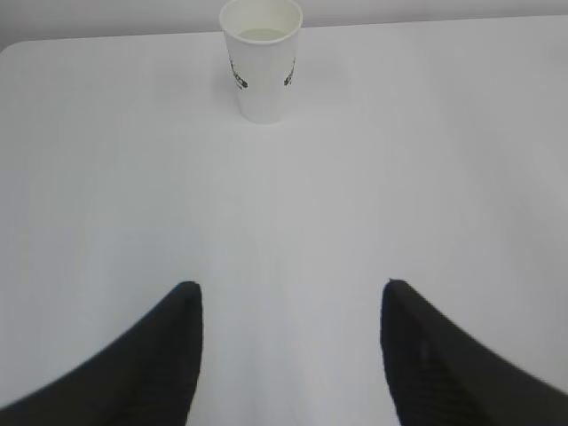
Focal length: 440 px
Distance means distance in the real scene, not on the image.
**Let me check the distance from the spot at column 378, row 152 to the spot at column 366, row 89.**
around 4.1 in

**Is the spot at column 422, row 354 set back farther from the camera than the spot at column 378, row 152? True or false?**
false

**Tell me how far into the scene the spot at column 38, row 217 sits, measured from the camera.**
around 16.5 in

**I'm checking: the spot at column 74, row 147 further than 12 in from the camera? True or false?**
true

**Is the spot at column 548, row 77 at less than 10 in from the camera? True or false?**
false

